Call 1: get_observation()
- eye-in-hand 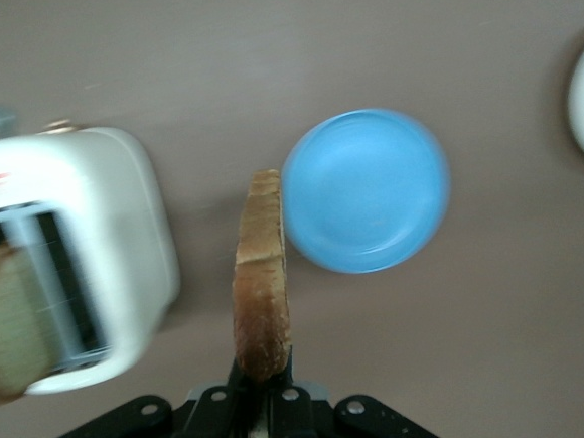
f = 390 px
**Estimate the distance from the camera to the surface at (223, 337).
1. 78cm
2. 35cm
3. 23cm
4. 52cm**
4

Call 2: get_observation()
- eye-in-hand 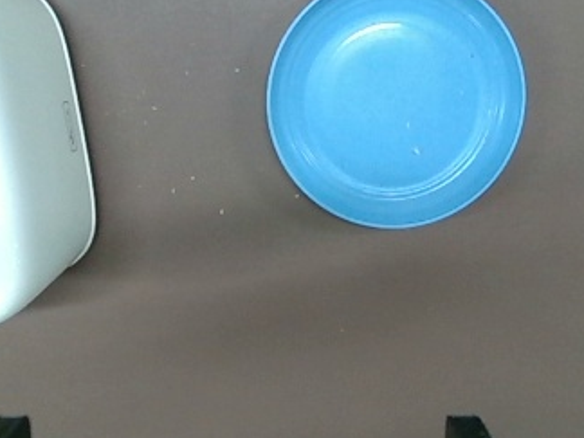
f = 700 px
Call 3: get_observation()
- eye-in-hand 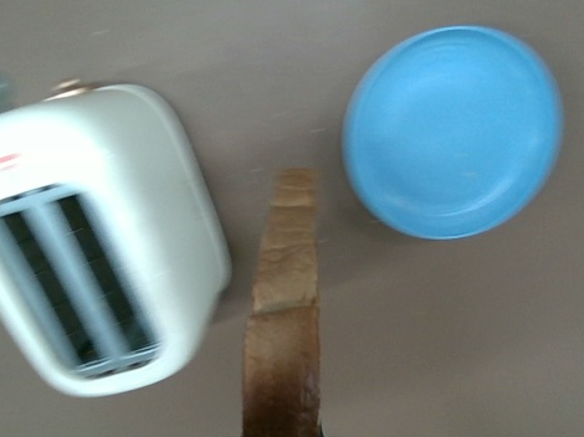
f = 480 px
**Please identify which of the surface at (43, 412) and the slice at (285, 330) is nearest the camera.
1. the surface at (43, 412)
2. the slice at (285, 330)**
2

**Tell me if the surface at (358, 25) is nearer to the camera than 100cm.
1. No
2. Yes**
2

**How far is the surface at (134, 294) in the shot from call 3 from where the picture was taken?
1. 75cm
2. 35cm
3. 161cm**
2

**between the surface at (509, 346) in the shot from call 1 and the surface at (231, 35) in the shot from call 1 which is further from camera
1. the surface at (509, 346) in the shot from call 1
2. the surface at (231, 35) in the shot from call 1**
1

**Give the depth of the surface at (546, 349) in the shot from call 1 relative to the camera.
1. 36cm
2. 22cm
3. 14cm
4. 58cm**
4

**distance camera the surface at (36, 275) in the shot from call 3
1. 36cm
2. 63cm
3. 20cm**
1

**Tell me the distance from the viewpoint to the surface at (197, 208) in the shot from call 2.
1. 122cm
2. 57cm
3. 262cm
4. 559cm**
2

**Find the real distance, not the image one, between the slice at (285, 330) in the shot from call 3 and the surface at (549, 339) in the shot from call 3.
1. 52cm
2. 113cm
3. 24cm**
1

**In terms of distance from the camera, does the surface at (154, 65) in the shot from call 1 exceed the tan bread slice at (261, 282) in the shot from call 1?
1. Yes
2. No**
1

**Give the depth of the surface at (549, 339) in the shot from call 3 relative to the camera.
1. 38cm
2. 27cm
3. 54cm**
3

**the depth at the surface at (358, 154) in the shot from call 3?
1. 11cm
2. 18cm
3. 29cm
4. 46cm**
4

